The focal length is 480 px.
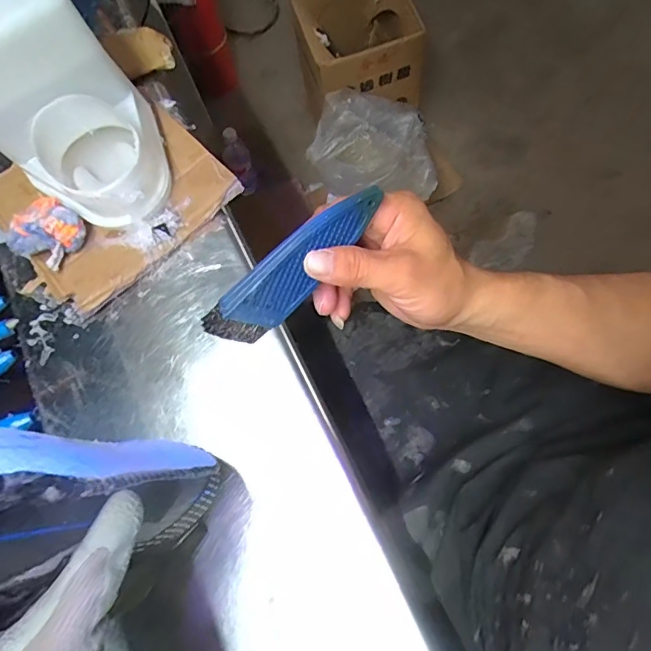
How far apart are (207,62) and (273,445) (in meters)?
1.19

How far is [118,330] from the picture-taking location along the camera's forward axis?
0.46 meters

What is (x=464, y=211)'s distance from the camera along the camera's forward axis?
1254 millimetres

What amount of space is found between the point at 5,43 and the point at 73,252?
186 mm

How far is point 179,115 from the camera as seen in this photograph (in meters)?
0.53

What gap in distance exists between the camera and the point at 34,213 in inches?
17.83

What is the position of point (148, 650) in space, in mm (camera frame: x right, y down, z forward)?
(-131, 241, 383)

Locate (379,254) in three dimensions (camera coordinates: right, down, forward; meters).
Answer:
(0.034, -0.044, 0.290)

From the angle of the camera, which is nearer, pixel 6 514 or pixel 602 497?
pixel 6 514

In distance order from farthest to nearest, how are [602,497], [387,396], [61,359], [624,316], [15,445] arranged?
1. [387,396]
2. [61,359]
3. [624,316]
4. [602,497]
5. [15,445]

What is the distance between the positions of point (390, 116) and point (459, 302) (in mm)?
806

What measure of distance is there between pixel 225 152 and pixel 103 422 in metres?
0.89

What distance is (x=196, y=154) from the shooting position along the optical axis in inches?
19.68

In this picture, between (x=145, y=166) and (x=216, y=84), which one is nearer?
(x=145, y=166)

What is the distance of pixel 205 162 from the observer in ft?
1.62

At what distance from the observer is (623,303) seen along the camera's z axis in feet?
1.08

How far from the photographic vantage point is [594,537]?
10.36 inches

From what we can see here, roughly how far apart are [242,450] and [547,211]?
105.6cm

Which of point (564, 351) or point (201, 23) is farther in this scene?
point (201, 23)

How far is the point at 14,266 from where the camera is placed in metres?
0.49

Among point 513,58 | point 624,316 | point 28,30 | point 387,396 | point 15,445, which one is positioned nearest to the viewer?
point 15,445

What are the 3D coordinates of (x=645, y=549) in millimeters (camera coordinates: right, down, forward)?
(136, 95, 208)

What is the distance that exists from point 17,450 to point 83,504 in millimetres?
45
